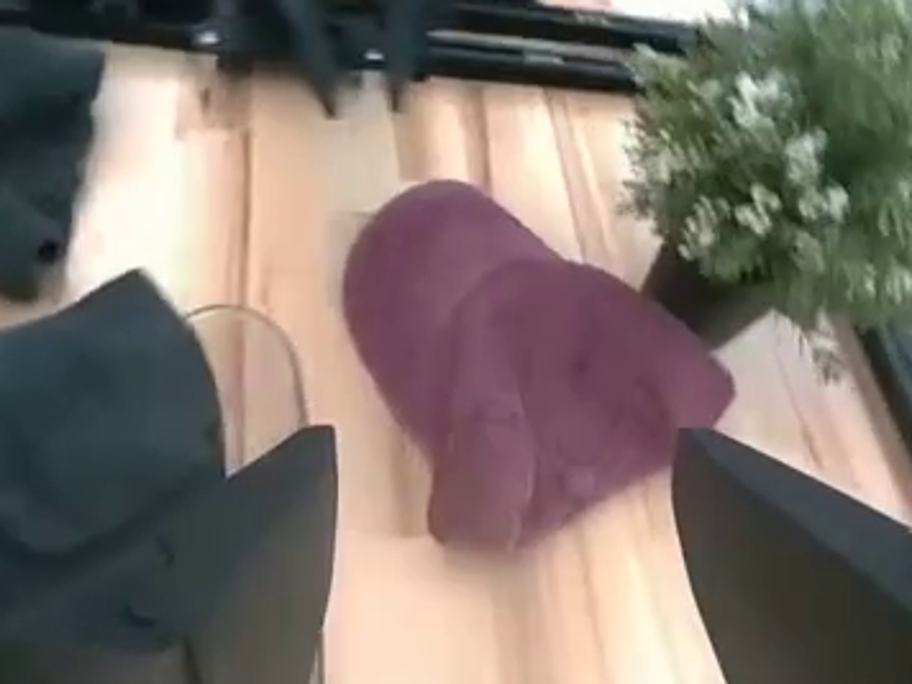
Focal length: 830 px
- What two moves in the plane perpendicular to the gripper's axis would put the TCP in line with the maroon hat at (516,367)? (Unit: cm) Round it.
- 3cm to the right / 11cm down
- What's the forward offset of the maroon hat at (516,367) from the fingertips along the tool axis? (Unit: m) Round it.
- 0.28m
